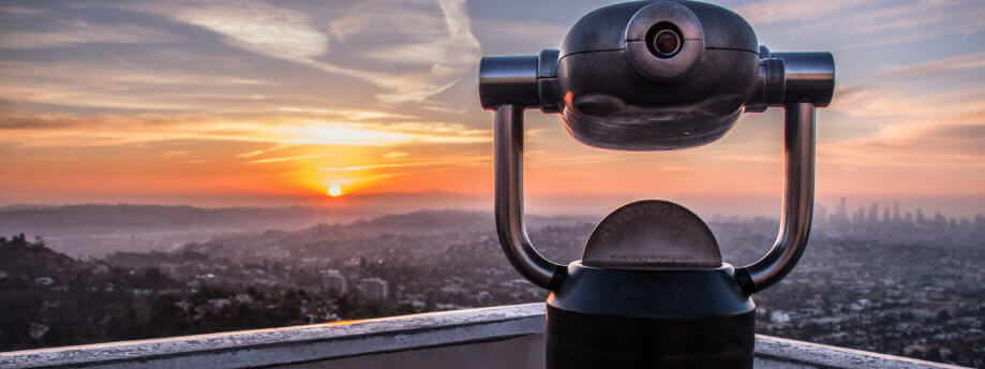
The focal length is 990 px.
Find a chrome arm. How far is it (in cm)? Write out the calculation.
Pixel: (791, 201)
Edge pixels: (772, 284), (810, 104)
Size in the image = √((810 − 772)² + (284 − 104)²) = 184 px
Physical size ≈ 20.7 cm
Depth = focal length × physical size ÷ size in the image = 990 × 20.7 ÷ 184 = 111.4 cm
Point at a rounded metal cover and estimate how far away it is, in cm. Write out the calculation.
Pixel: (652, 239)
Edge pixels: (588, 238), (717, 242)
Size in the image = √((717 − 588)² + (242 − 238)²) = 129 px
Physical size ≈ 14.4 cm
Depth = focal length × physical size ÷ size in the image = 990 × 14.4 ÷ 129 = 110.5 cm
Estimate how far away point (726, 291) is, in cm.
106.2
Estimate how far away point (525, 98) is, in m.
1.14
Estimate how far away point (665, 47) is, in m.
0.99
